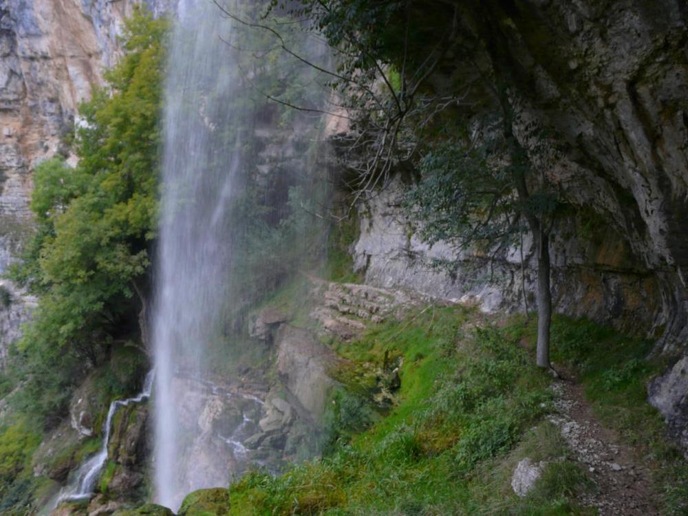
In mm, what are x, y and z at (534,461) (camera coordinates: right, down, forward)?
(1764, 1885, 4543)

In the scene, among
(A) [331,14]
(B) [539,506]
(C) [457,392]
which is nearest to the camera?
(B) [539,506]

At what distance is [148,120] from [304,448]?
35.2 feet

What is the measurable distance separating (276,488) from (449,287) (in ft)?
20.0

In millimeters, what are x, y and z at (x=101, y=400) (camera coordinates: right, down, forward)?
(-7419, 4346, 15039)

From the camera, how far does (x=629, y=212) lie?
18.0 feet

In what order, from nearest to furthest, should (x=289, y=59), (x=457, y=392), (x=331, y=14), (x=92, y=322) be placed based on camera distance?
(x=331, y=14), (x=457, y=392), (x=289, y=59), (x=92, y=322)

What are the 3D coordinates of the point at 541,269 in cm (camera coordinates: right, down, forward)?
(262, 15, 652)

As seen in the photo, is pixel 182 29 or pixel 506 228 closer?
pixel 506 228

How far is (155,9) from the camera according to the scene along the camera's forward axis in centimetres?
1839

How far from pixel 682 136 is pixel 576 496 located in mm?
2991

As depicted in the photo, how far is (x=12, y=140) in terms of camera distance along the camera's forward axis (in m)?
26.5

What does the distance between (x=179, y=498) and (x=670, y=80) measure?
1191cm

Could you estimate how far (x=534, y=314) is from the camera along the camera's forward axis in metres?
8.48

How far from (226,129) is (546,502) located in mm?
13037

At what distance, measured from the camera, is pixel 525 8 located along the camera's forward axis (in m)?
4.32

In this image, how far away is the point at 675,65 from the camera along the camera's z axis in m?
3.60

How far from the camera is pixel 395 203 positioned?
12.3 meters

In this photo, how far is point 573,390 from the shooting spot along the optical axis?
20.0ft

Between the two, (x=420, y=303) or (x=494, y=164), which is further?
(x=420, y=303)

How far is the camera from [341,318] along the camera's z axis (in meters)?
11.9

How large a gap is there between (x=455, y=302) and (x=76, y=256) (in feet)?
35.0
